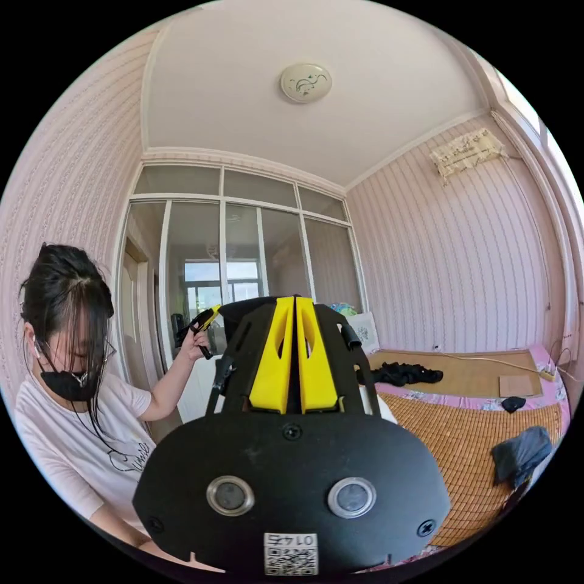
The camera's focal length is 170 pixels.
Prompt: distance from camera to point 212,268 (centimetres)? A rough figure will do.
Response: ~165 centimetres

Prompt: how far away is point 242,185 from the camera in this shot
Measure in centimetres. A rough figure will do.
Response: ~181 centimetres

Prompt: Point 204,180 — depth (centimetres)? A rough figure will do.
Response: ~156 centimetres

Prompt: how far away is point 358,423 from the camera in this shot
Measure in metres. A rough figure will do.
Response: ~0.04 metres

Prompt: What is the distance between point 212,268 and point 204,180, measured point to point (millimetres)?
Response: ~1088 millimetres

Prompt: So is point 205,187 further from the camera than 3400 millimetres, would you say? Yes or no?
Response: no

